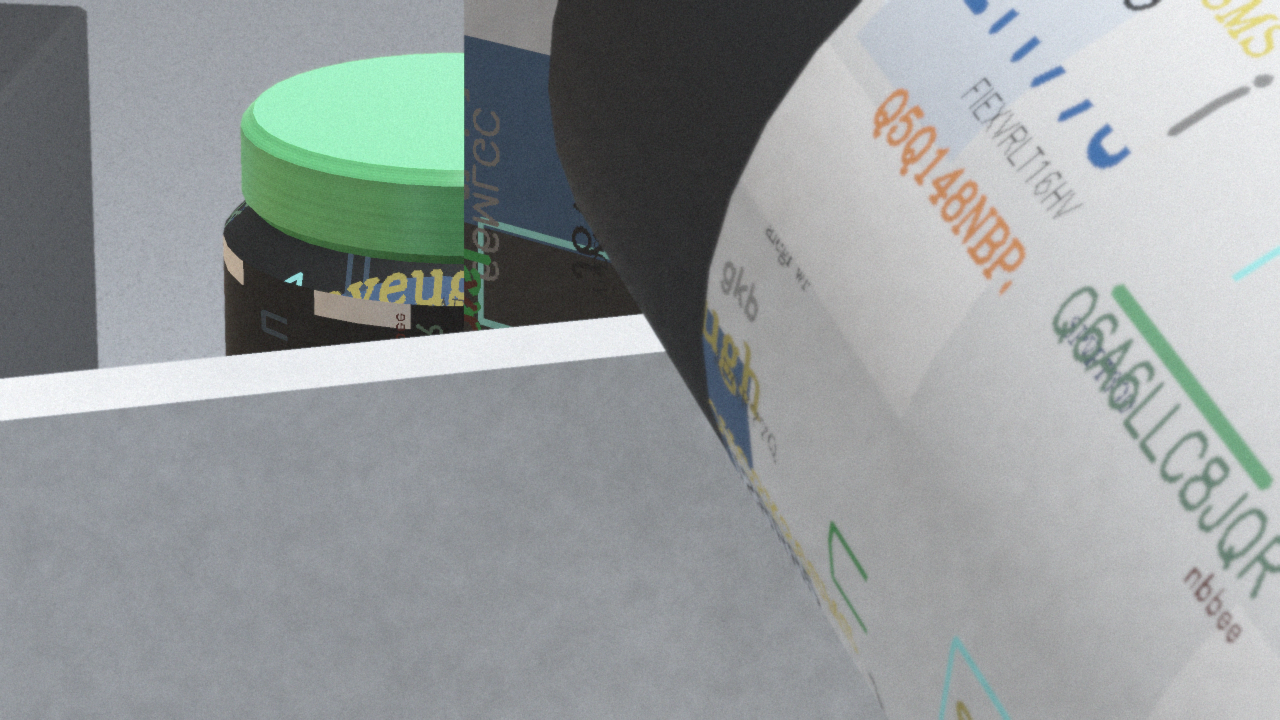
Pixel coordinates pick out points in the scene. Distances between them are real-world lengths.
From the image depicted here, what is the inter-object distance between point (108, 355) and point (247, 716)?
9.598ft

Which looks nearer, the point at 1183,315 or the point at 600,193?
the point at 1183,315

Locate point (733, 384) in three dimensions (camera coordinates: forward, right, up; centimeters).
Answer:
(33.3, 0.8, -0.2)

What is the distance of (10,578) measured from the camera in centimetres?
43.2

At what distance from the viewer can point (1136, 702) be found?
27.6cm

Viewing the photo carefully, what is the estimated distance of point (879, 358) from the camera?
30.8 centimetres

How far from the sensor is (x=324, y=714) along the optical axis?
451 millimetres

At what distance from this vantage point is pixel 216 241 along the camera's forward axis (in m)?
3.651

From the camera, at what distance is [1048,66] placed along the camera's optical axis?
0.305 metres

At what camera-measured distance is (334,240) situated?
586 mm

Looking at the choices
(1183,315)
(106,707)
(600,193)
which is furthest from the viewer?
(106,707)

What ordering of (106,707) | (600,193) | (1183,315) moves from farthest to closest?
(106,707), (600,193), (1183,315)

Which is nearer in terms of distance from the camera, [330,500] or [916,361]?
[916,361]

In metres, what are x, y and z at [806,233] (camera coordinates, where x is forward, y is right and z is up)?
(0.319, 0.014, 0.011)

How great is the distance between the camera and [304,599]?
1.462 ft

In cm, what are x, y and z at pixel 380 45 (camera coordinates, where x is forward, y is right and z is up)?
(433.7, -29.4, 35.6)

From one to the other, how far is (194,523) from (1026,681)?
6.69 inches

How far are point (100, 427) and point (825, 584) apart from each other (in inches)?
5.15

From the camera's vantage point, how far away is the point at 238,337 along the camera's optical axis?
0.606m

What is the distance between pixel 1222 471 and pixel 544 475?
0.601 feet

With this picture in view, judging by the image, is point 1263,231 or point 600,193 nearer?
point 1263,231

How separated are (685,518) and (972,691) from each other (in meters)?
0.165

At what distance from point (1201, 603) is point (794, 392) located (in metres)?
0.057
